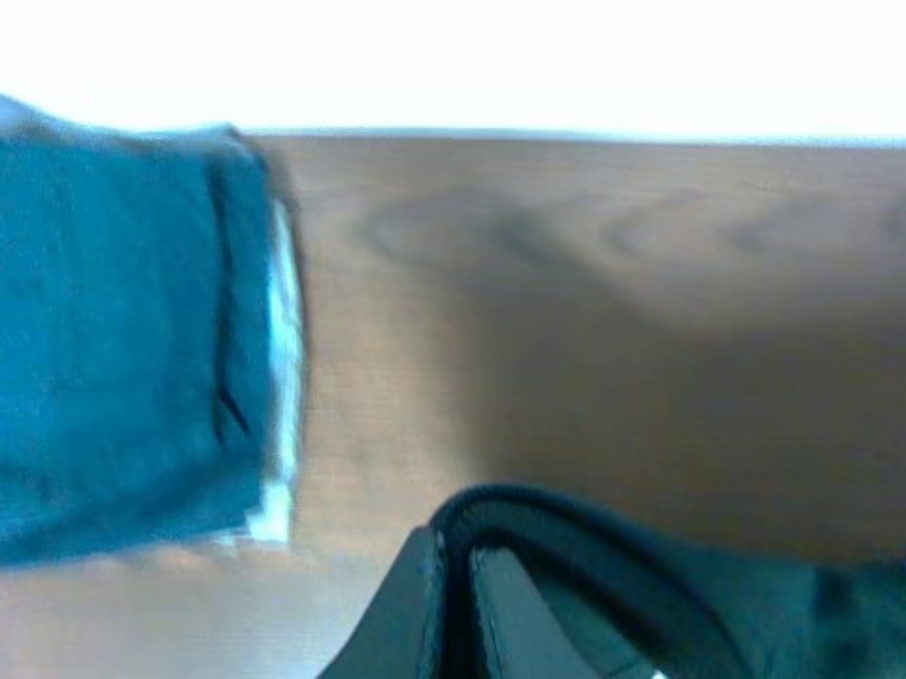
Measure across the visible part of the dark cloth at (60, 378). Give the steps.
Physical size ≈ 25.9 cm
Edge pixels: (60, 144), (60, 557)
Size in pixels = 557 − 144 = 413 px
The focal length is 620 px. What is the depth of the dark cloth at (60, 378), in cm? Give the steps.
Distance = focal length × physical size ÷ size in pixels = 620 × 25.9 ÷ 413 = 38.9 cm
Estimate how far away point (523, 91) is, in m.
0.47
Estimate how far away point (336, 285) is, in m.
0.48
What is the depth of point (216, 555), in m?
0.41
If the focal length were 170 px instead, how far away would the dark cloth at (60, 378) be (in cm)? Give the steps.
Distance = focal length × physical size ÷ size in pixels = 170 × 25.9 ÷ 413 = 10.7 cm
